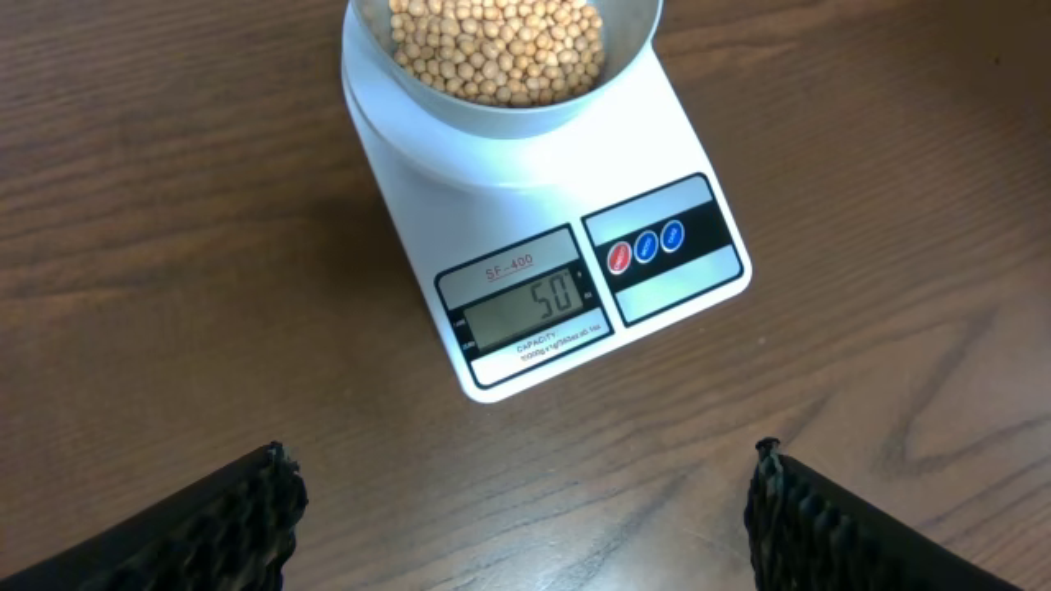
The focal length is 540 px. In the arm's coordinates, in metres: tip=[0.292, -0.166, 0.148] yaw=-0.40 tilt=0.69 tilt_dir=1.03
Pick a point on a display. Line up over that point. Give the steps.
Display: pixel (542, 301)
Spot straight below the gripper: (485, 445)
Gap right in the picture ≈ 0.023 m
Gap up in the picture ≈ 0.064 m
Picture right, in the arm's axes = (cos(yaw), sin(yaw)) = (cos(-0.40), sin(-0.40)) = (0.921, -0.389)
Picture up, in the arm's axes = (-sin(yaw), cos(yaw)) = (0.389, 0.921)
Move = gap right × picture right + gap up × picture up = 0.023 × (0.921, -0.389) + 0.064 × (0.389, 0.921) = (0.046, 0.050) m
New position = tip + move = (0.292, -0.166) + (0.046, 0.050) = (0.338, -0.116) m
Length of the move = √(0.046² + 0.050²) = 0.068 m
Lined up before the move (within 0.02 m)? 0.068 ≥ 0.02, so no
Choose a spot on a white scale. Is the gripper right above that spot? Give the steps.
White scale: pixel (567, 229)
Spot straight below the gripper: (485, 445)
Gap right in the picture ≈ 0.033 m
Gap up in the picture ≈ 0.097 m
Picture right, in the arm's axes = (cos(yaw), sin(yaw)) = (cos(-0.40), sin(-0.40)) = (0.921, -0.389)
Picture up, in the arm's axes = (-sin(yaw), cos(yaw)) = (0.389, 0.921)
Move = gap right × picture right + gap up × picture up = 0.033 × (0.921, -0.389) + 0.097 × (0.389, 0.921) = (0.068, 0.076) m
New position = tip + move = (0.292, -0.166) + (0.068, 0.076) = (0.360, -0.090) m
Length of the move = √(0.068² + 0.076²) = 0.102 m
Lined up (within 0.02 m)? 0.102 ≥ 0.02, so no
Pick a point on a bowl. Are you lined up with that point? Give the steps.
Bowl: pixel (509, 122)
Spot straight below the gripper: (485, 445)
Gap right in the picture ≈ 0.001 m
Gap up in the picture ≈ 0.118 m
Picture right, in the arm's axes = (cos(yaw), sin(yaw)) = (cos(-0.40), sin(-0.40)) = (0.921, -0.389)
Picture up, in the arm's axes = (-sin(yaw), cos(yaw)) = (0.389, 0.921)
Move = gap right × picture right + gap up × picture up = 0.001 × (0.921, -0.389) + 0.118 × (0.389, 0.921) = (0.047, 0.108) m
New position = tip + move = (0.292, -0.166) + (0.047, 0.108) = (0.339, -0.058) m
Length of the move = √(0.047² + 0.108²) = 0.118 m
Lined up (within 0.02 m)? 0.118 ≥ 0.02, so no
